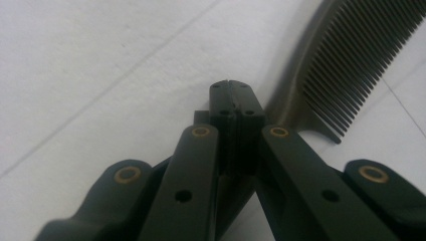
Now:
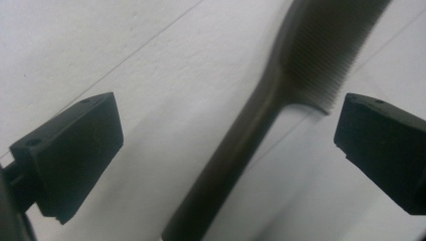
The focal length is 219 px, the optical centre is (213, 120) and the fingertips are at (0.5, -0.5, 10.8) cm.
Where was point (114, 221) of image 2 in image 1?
out of view
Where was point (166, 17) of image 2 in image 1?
[165, 30]
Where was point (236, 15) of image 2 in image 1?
[248, 28]
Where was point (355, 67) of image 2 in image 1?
[381, 90]
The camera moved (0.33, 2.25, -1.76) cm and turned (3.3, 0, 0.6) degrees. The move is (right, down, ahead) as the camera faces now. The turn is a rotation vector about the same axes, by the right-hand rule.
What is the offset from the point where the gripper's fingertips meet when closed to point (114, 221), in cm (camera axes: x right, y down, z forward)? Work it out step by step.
Same point in image 1: out of view, so can't triangulate
Estimated depth ≈ 12.1 cm
Right of the camera = (x - centre x) × depth / focal length = (114 - 213) × 12.1 / 219 = -5.5 cm
Down from the camera = (y - centre y) × depth / focal length = (221 - 120) × 12.1 / 219 = 5.6 cm
From the fingertips = (right, down, depth) - fingertips = (-5.5, 5.6, 12.1) - (0.5, -0.5, 10.8) = (-6.0, 6.1, 1.3) cm
Is that point where the fingertips would close? no
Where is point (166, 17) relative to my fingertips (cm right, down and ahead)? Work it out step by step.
Same point in image 1: (165, 30)
Lens distortion: small
Corrected for the turn = (165, 30) rotated by (-3.3, 0, -0.6) degrees = (165, 45)
Parallax in y = 45 - 17 = 28 px
Pixels from centre = 45 - 120 = -75 px
Depth = (focal length × move down - pixels from centre × move ahead) / parallax = (219 × 2.25 - (-75) × (-1.76)) / 28 = (492.75 - 132) / 28 = 360.75 / 28 = 12.9 cm
Right of the camera = (x - centre x) × depth / focal length = (166 - 213) × 12.9 / 219 = -2.8 cm
Down from the camera = (y - centre y) × depth / focal length = (17 - 120) × 12.9 / 219 = -6.1 cm
From the fingertips = (right, down, depth) - fingertips = (-2.8, -6.1, 12.9) - (0.5, -0.5, 10.8) = (-3.3, -5.6, 2.1) cm
Is that point where the fingertips would close? no
